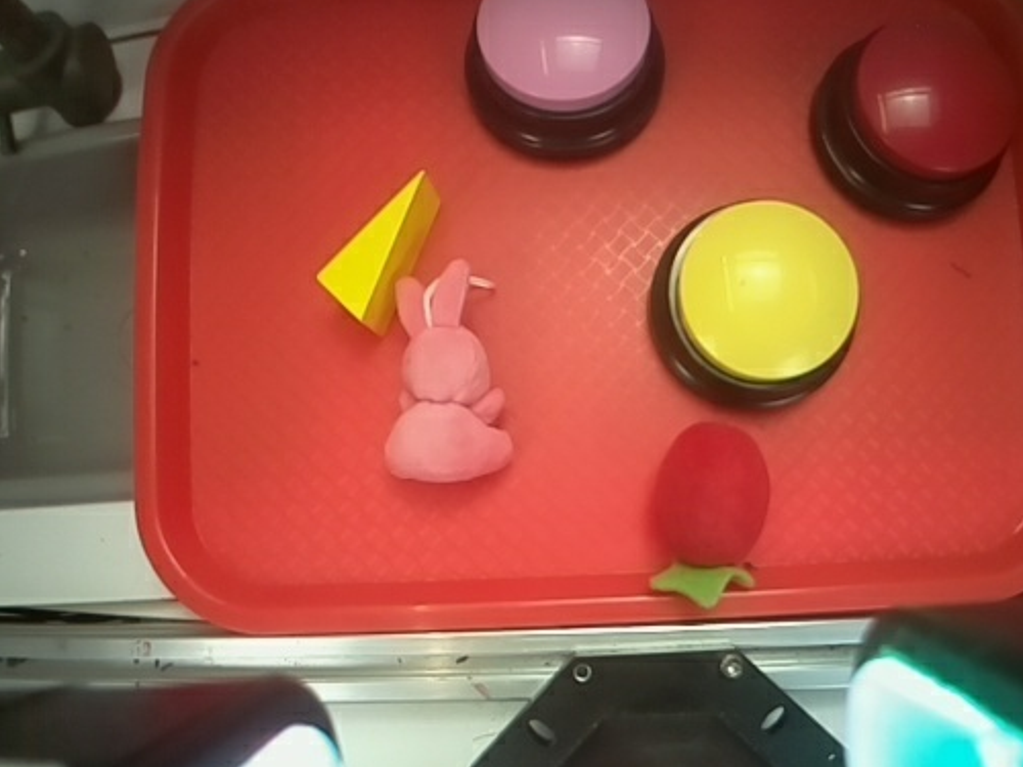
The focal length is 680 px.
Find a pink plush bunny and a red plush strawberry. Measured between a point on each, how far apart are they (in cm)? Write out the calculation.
Pink plush bunny: pixel (447, 391), depth ≈ 25.5 cm
Red plush strawberry: pixel (710, 500), depth ≈ 25.1 cm
Difference in the image plane ≈ 10.7 cm
Depth difference = 25.5 − 25.1 = 0.4 cm
Total distance = √(difference in the image plane² + depth difference²) = √(10.7² + 0.4²) = 10.7 cm
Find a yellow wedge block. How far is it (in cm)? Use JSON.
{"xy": [381, 252], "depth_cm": 26.0}
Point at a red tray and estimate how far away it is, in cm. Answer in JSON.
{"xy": [250, 528], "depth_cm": 28.3}
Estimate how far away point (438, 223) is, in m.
0.289
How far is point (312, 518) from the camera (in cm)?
28.4
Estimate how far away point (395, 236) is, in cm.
26.0
